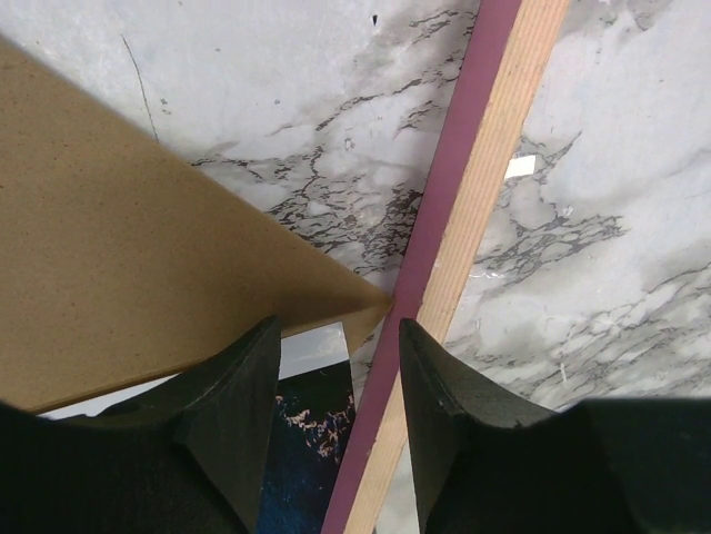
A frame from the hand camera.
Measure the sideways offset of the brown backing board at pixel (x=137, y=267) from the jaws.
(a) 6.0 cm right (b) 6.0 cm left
b
